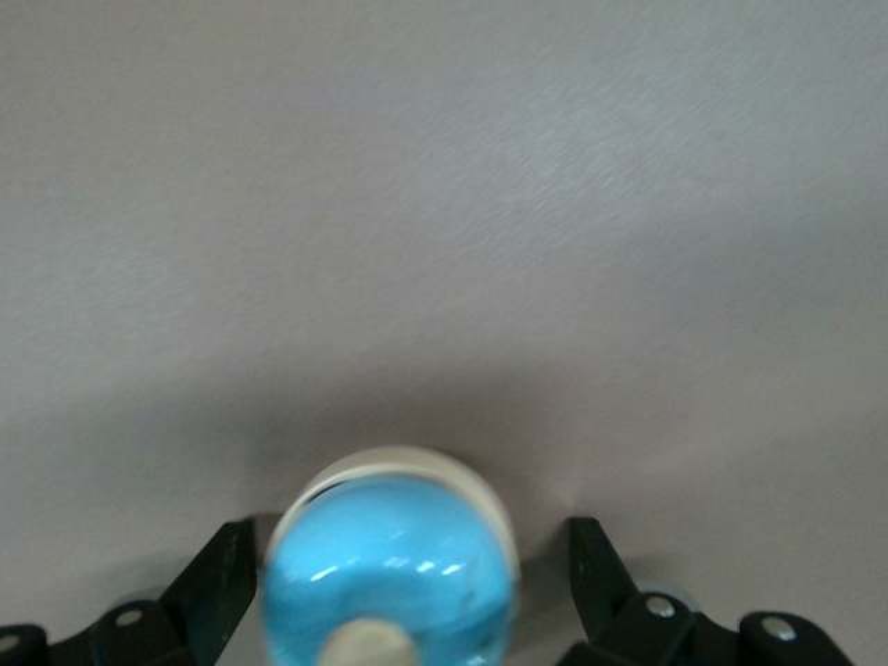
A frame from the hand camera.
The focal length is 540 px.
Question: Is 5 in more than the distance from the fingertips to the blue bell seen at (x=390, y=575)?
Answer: yes

